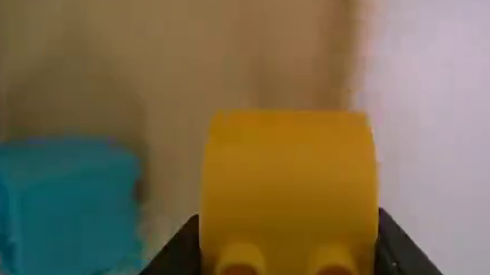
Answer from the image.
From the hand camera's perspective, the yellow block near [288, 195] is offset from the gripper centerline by 2.1 cm up.
